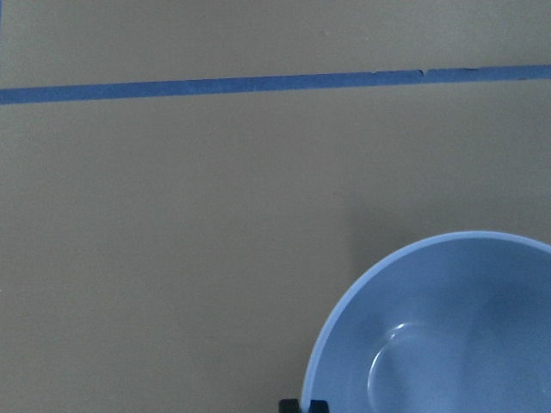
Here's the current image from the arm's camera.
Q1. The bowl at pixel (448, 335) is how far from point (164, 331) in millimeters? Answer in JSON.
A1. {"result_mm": 150}

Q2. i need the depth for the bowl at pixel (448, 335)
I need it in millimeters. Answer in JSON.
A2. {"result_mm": 207}

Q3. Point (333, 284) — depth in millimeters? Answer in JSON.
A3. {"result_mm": 226}

